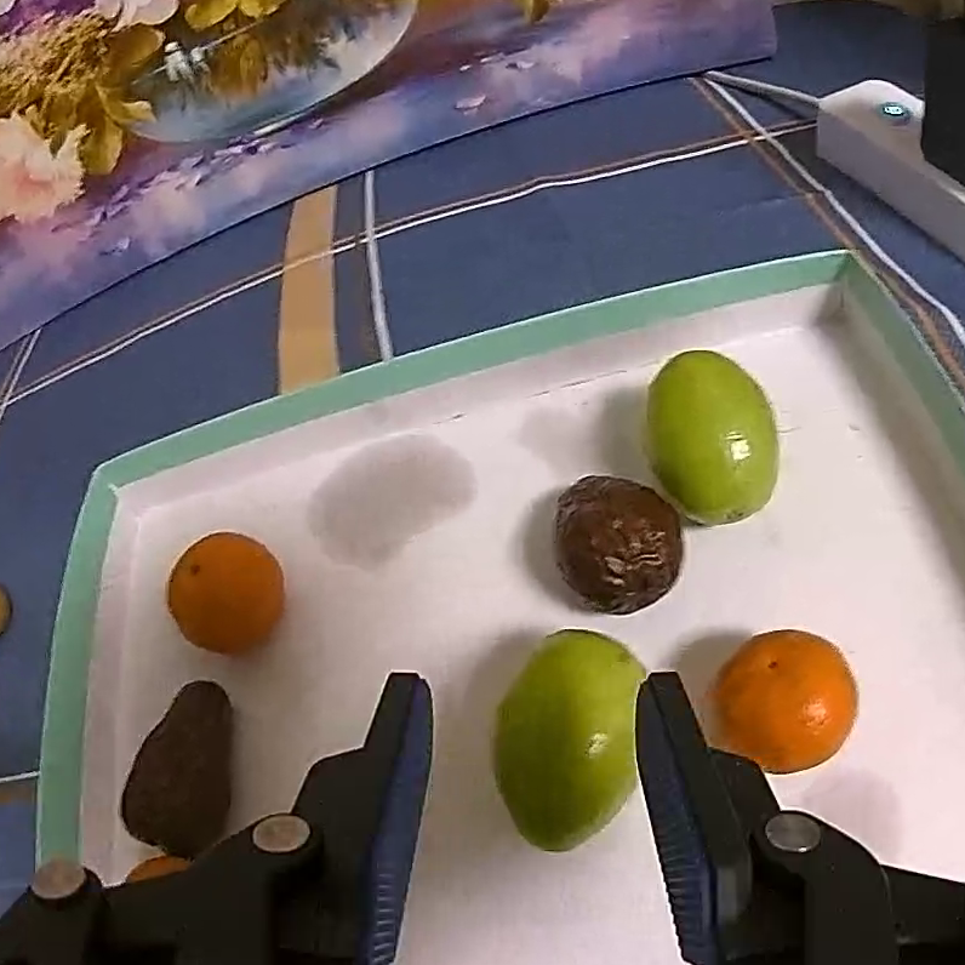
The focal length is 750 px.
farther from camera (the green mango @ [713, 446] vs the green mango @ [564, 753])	The green mango @ [713, 446].
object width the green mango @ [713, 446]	0.036 m.
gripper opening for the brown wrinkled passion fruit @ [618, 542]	0.033 m.
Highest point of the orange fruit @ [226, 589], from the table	0.032 m.
